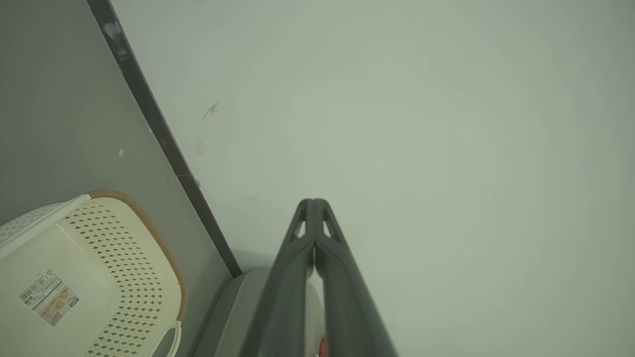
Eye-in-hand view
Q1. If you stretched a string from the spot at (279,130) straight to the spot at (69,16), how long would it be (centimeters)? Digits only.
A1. 44.9

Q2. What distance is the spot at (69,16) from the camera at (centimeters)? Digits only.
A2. 42.7

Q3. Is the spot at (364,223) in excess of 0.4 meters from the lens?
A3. yep

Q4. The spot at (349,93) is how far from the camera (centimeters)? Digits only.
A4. 48.8

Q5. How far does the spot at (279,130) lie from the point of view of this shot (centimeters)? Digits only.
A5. 55.5

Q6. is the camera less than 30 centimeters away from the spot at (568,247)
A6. nope

